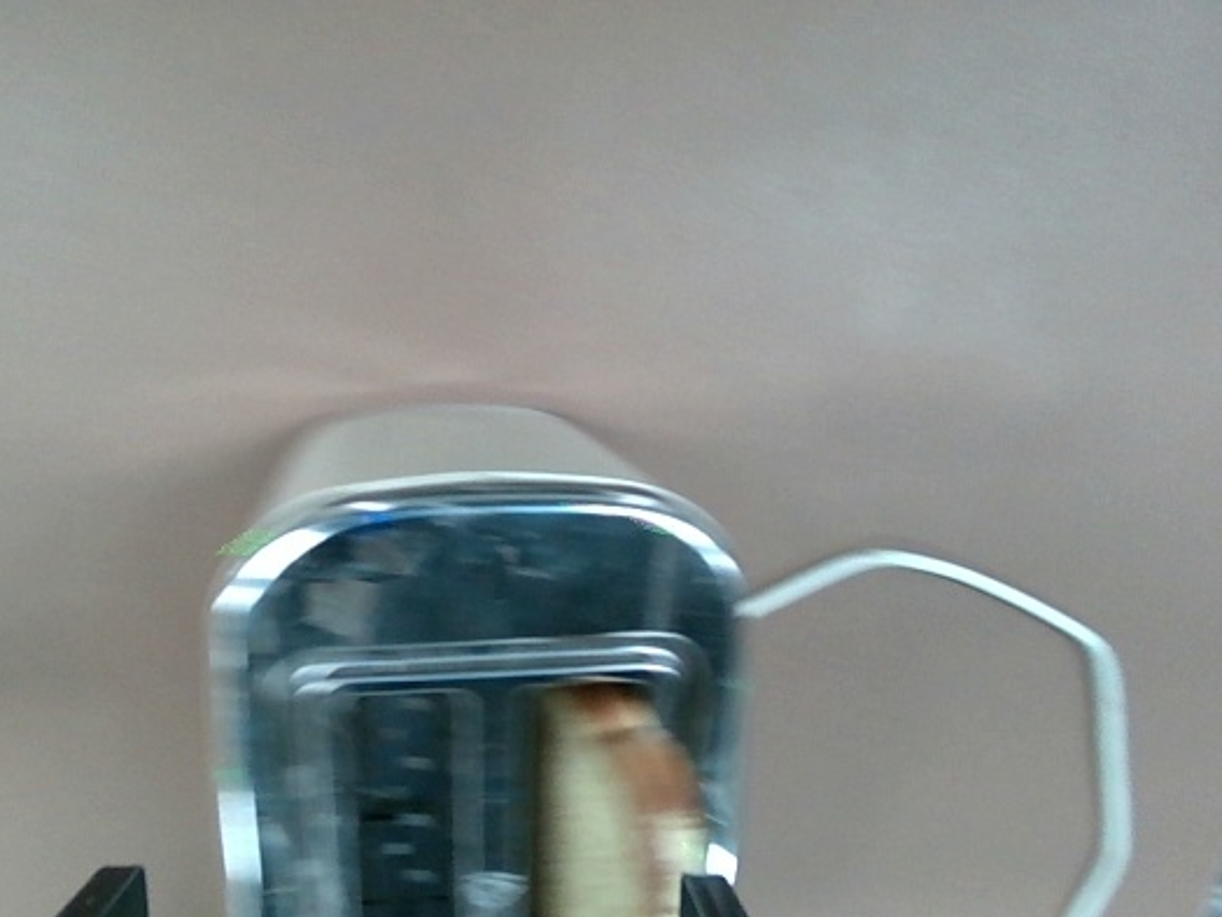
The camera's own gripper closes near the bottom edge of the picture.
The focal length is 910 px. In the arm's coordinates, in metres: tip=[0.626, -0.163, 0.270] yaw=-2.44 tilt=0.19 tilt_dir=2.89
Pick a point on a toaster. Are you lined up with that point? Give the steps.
Toaster: at (479, 701)
Spot straight below the gripper: (402, 693)
Error right in the image ≈ 0.022 m
Error up in the image ≈ -0.005 m
Image right, in the arm's axes = (cos(yaw), sin(yaw)) = (cos(-2.44), sin(-2.44)) = (-0.764, -0.645)
Image up, in the arm's axes = (-sin(yaw), cos(yaw)) = (0.645, -0.764)
Move = error right · image right + error up · image up = 0.022 · (-0.764, -0.645) + (-0.005) · (0.645, -0.764) = (-0.020, -0.010) m
Target = tip + move = (0.626, -0.163) + (-0.020, -0.010) = (0.606, -0.173) m
Length of the move = √((-0.020)² + (-0.010)²) = 0.022 m
Lined up (within 0.02 m)? 0.022 ≥ 0.02, so no
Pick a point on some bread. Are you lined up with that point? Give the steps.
Bread: at (614, 876)
Spot straight below the gripper: (402, 693)
Error right in the image ≈ 0.057 m
Error up in the image ≈ -0.051 m
Image right, in the arm's axes = (cos(yaw), sin(yaw)) = (cos(-2.44), sin(-2.44)) = (-0.764, -0.645)
Image up, in the arm's axes = (-sin(yaw), cos(yaw)) = (0.645, -0.764)
Move = error right · image right + error up · image up = 0.057 · (-0.764, -0.645) + (-0.051) · (0.645, -0.764) = (-0.076, 0.002) m
Target = tip + move = (0.626, -0.163) + (-0.076, 0.002) = (0.550, -0.161) m
Length of the move = √((-0.076)² + 0.002²) = 0.076 m
Lined up (within 0.02 m)? 0.076 ≥ 0.02, so no
